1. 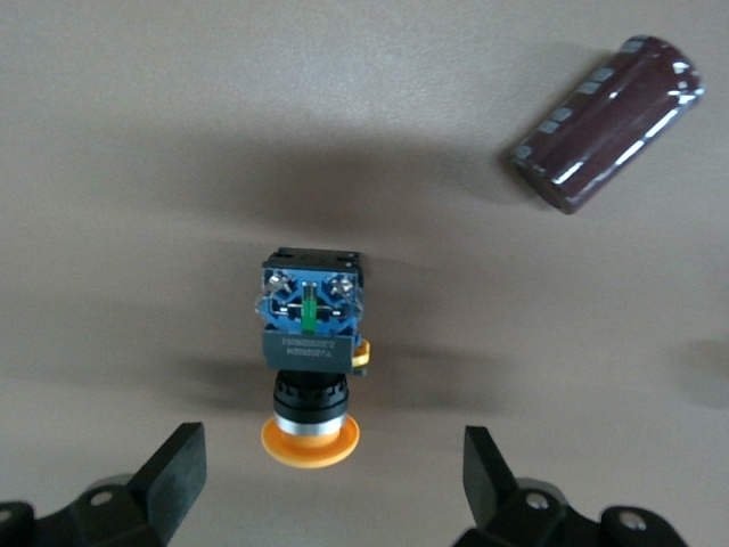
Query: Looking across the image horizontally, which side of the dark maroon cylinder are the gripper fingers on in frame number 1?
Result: left
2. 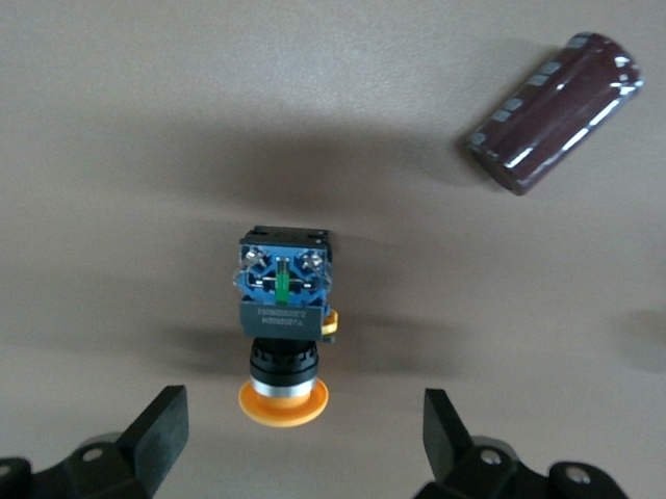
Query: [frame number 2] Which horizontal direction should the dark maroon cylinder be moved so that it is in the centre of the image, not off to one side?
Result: left
